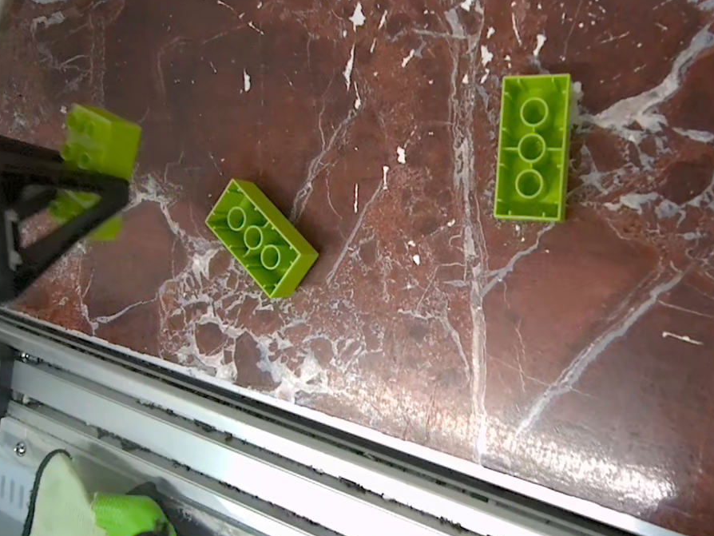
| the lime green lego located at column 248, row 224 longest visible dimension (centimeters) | 7.0 |
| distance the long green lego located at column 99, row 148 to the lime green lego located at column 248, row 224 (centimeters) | 8.5 |
